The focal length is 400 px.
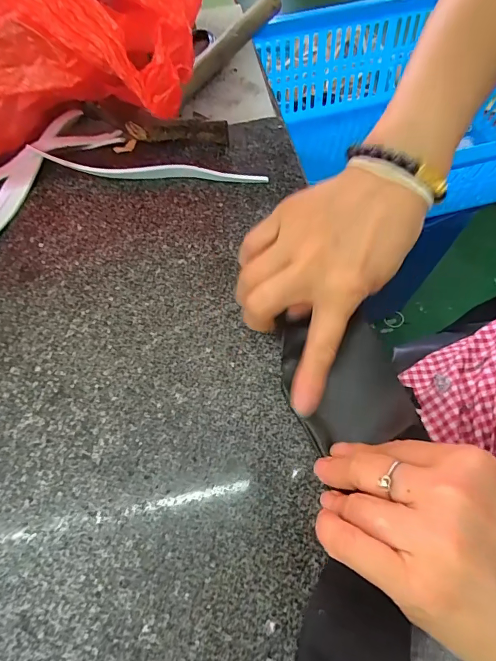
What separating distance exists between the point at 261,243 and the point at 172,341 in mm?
95

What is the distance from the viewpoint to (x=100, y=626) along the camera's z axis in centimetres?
21.0

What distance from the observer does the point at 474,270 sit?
115.7 centimetres

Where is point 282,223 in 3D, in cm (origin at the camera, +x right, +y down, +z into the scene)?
(2.1, -6.5, 24.0)

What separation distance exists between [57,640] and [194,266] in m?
0.24

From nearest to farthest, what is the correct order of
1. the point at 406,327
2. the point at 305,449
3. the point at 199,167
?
the point at 305,449, the point at 199,167, the point at 406,327

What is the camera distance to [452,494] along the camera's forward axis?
0.15 metres

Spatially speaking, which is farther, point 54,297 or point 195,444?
point 54,297

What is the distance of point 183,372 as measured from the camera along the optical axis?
271 mm

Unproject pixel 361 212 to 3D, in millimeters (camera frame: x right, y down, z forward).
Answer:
(65, -68, 229)

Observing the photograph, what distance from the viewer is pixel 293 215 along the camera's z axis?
0.24m

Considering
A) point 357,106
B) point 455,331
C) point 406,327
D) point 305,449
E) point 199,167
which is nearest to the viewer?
point 305,449

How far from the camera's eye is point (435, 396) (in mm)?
345

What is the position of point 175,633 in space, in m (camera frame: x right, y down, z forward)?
(-0.038, 0.158, 0.207)

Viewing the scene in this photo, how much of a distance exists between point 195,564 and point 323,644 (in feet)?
0.30

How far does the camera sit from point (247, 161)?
35.5 centimetres

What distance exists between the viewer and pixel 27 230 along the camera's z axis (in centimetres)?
33.2

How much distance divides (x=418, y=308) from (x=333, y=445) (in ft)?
3.33

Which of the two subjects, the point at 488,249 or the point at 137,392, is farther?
the point at 488,249

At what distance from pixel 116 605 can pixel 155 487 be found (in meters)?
0.06

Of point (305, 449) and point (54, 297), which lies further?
point (54, 297)

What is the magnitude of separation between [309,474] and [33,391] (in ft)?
0.62

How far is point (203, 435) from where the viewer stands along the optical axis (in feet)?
0.82
